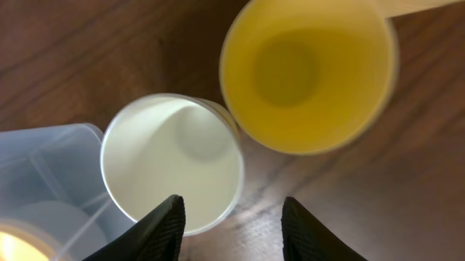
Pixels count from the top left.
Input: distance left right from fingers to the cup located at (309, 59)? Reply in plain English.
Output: Seen from the wrist camera, the cup located at (309, 59) is offset from the fingertips by 5.9 centimeters to the right.
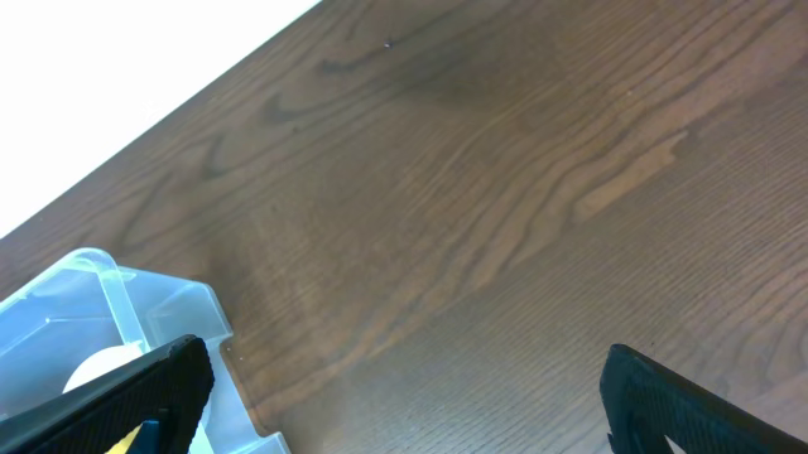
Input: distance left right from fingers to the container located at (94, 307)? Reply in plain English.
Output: Seen from the wrist camera, the container located at (94, 307) is offset from the fingertips by 27.5 centimeters to the left.
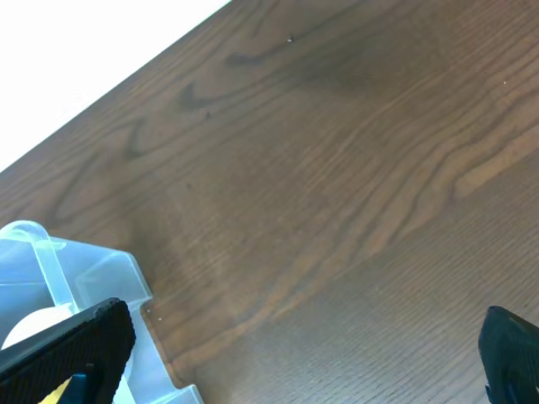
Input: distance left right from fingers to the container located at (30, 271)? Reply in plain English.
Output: Seen from the wrist camera, the container located at (30, 271) is offset from the fingertips by 27.1 centimeters to the left.
